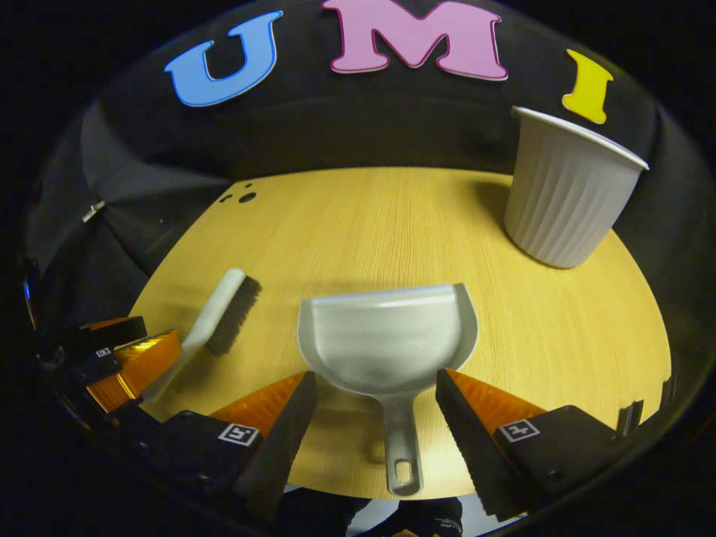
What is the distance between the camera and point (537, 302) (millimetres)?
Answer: 229 mm
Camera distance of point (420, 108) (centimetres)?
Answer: 32.8 cm
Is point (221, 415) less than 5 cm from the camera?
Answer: no
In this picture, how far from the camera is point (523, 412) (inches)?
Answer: 2.9 in
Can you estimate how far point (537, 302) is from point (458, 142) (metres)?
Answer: 0.371 m
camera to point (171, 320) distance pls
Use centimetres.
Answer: 29.3 cm
